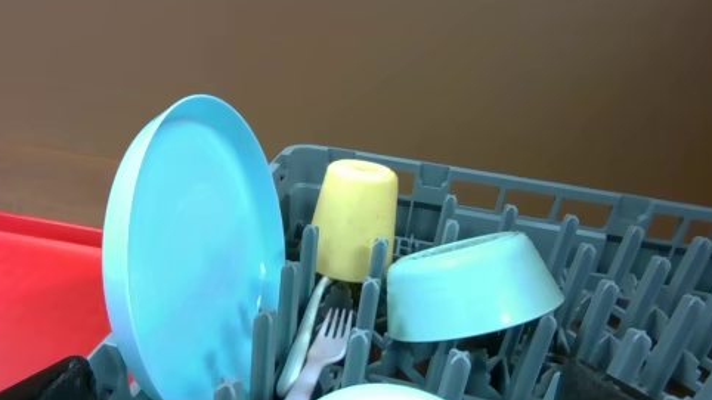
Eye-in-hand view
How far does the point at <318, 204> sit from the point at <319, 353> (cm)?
My estimate is 12.1 centimeters.

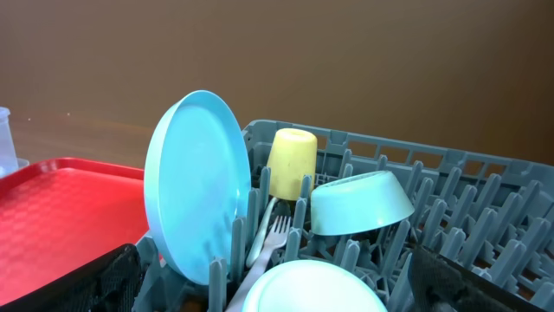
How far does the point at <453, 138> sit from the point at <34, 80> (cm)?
My estimate is 97.9 centimeters.

